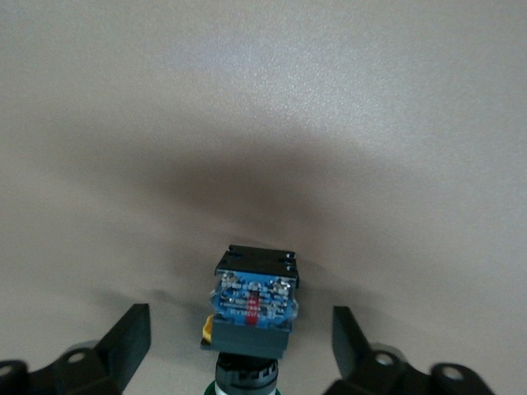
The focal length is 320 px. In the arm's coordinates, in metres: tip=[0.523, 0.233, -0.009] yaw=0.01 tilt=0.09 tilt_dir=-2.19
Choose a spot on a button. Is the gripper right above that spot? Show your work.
Button: at (251, 309)
Going straight down, the gripper lands at: (244, 314)
Gap right in the picture ≈ 0.007 m
Gap up in the picture ≈ 0.022 m
Picture right, in the arm's axes = (cos(yaw), sin(yaw)) = (cos(0.01), sin(0.01)) = (1.000, 0.010)
Picture up, in the arm's axes = (-sin(yaw), cos(yaw)) = (-0.010, 1.000)
Move = gap right × picture right + gap up × picture up = 0.007 × (1.000, 0.010) + 0.022 × (-0.010, 1.000) = (0.007, 0.022) m
Goal = tip + move = (0.523, 0.233) + (0.007, 0.022) = (0.530, 0.255) m
Distance to move = √(0.007² + 0.022²) = 0.023 m
Lined up (within 0.02 m)? 0.023 ≥ 0.02, so no
